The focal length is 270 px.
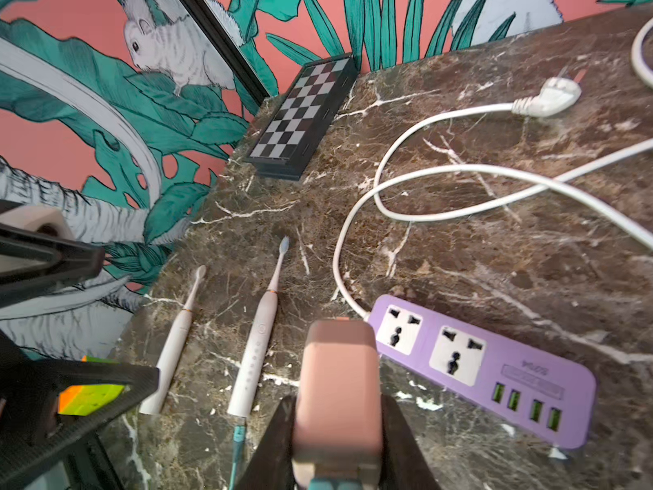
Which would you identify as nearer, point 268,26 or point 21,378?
point 21,378

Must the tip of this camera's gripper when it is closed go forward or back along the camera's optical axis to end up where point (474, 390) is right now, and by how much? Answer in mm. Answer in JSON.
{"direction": "forward", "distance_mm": 98}

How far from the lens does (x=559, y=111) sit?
0.295 m

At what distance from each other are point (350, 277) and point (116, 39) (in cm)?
58.2

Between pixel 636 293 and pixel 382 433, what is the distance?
9.69 inches

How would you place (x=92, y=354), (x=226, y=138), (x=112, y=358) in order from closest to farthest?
(x=112, y=358), (x=92, y=354), (x=226, y=138)

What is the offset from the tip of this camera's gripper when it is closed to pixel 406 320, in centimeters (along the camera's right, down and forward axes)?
(6.8, 0.9, 14.6)

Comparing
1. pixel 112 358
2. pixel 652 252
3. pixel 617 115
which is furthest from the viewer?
pixel 112 358

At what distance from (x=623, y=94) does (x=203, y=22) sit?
2.353 feet

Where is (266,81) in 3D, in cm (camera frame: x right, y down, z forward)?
(-14.9, -37.9, 70.0)

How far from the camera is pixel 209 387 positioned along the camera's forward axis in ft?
1.166

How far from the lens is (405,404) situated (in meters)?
0.236

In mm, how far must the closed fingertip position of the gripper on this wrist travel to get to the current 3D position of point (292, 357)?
236

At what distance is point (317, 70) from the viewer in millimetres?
553

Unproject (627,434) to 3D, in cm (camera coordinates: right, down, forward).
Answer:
(19.2, 11.3, 16.7)

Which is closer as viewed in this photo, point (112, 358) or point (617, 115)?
point (617, 115)

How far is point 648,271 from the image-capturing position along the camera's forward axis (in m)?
0.199

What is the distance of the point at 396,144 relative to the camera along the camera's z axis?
39.0 cm

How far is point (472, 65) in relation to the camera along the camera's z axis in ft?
1.299

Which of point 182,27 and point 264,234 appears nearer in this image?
point 264,234

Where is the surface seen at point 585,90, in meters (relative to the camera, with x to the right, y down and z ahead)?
(0.280, -0.156, 0.293)

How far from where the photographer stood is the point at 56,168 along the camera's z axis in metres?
0.470

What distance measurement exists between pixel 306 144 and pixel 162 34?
0.383m

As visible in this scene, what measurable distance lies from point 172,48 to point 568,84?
0.676 m

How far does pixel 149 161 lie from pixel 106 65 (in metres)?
0.157

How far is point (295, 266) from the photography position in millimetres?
381

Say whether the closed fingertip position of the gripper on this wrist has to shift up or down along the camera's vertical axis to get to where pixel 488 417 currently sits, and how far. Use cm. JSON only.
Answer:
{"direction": "down", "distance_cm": 7.0}
